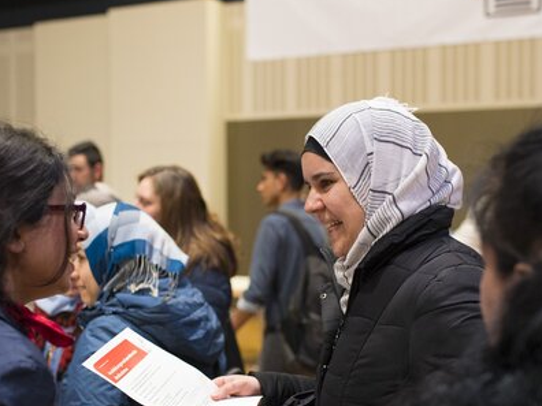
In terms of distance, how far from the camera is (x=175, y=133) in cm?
585

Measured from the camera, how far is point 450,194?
174 centimetres

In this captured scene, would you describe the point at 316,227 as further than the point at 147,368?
Yes

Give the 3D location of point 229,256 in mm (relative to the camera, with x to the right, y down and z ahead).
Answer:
(-163, 209, 3244)

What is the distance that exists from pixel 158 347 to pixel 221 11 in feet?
14.4

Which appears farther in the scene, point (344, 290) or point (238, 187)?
point (238, 187)

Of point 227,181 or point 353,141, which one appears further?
point 227,181

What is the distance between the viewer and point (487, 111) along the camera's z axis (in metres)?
5.18

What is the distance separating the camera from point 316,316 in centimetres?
395

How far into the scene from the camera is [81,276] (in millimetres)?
2303

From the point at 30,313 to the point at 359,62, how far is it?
4.49 m

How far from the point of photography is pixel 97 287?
2280 mm

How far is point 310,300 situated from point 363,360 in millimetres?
2446

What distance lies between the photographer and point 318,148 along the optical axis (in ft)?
5.75

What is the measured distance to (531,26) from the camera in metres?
3.90

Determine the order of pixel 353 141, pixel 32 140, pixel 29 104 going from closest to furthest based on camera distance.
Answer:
1. pixel 32 140
2. pixel 353 141
3. pixel 29 104

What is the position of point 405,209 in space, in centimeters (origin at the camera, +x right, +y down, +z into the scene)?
(27, 1, 164)

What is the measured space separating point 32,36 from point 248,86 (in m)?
1.96

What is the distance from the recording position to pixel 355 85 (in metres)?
5.57

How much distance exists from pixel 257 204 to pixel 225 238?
253 centimetres

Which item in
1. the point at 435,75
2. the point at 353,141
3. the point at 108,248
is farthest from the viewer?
the point at 435,75

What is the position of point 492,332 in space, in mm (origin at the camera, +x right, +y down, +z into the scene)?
(235, 138, 875)

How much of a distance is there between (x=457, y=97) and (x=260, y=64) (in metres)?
1.42
